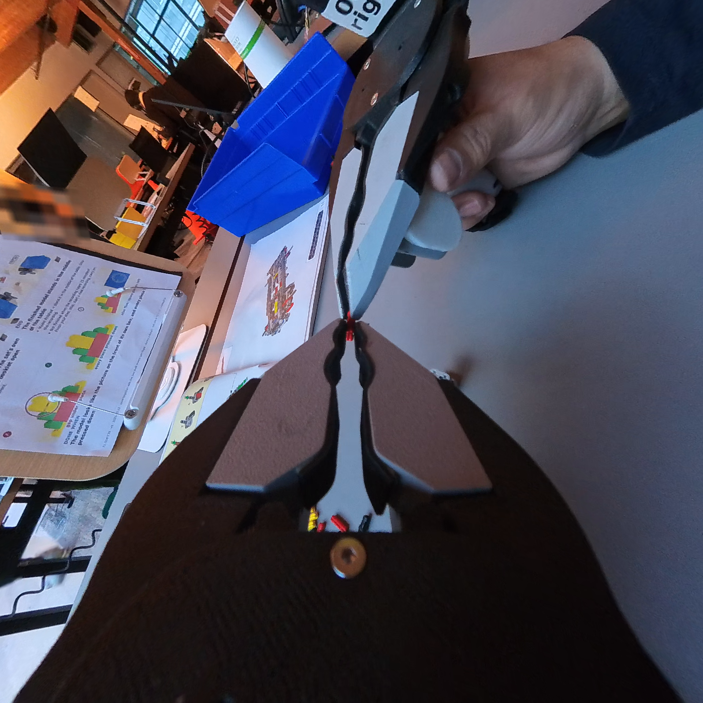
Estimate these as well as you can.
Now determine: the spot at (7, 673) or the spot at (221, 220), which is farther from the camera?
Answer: the spot at (7, 673)
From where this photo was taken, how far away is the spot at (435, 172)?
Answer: 0.145m
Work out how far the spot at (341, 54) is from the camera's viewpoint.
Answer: 0.490m
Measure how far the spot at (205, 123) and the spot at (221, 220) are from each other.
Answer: 4.133m
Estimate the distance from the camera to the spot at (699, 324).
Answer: 0.135m
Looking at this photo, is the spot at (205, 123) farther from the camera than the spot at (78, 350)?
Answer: yes
